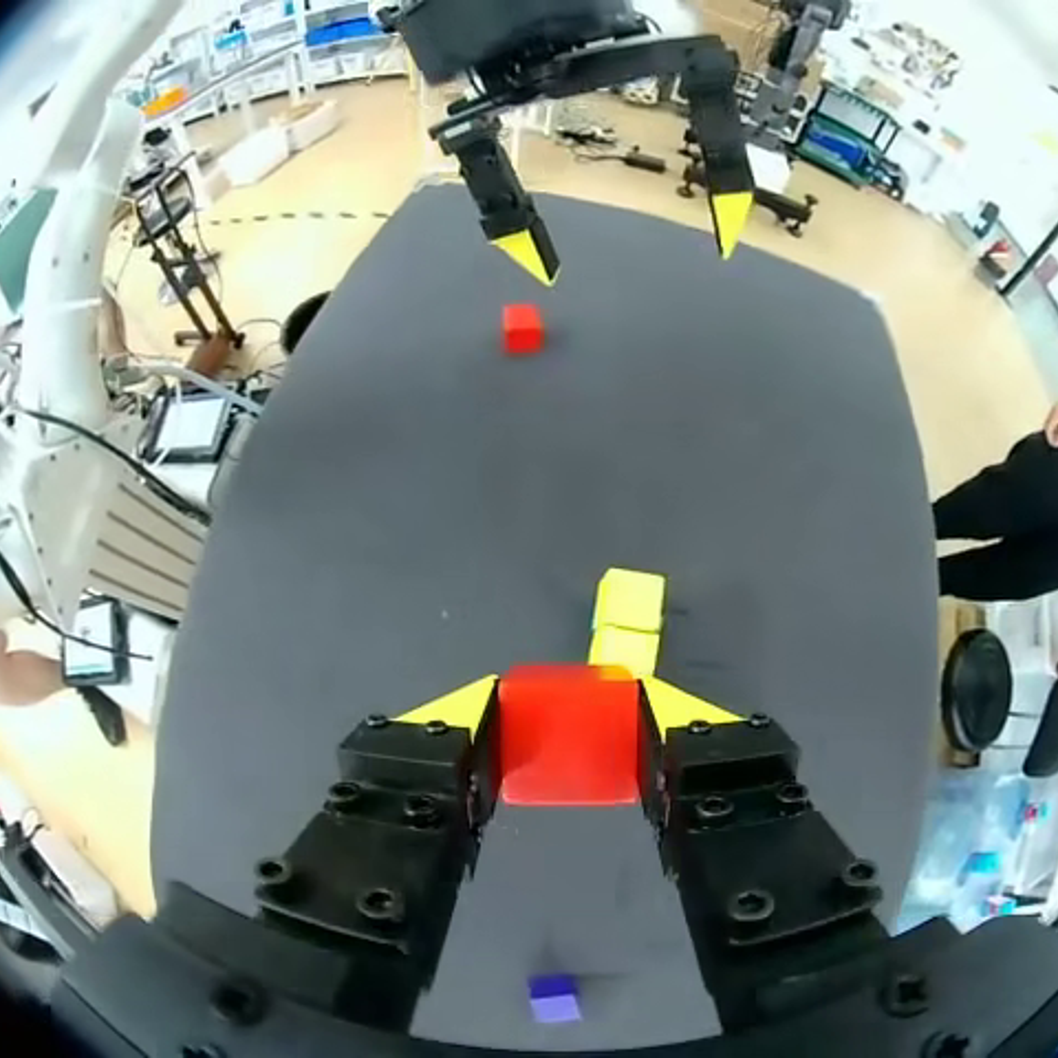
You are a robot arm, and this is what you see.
<question>If the camera were focused on the red cube seen at (523, 331), would switching to the yellow cube seen at (627, 596) mean focusing nearer?</question>
<answer>yes</answer>
<question>Someone says the red cube seen at (523, 331) is nearer to the camera than the yellow cube seen at (627, 596). Are they right?</question>
<answer>no</answer>
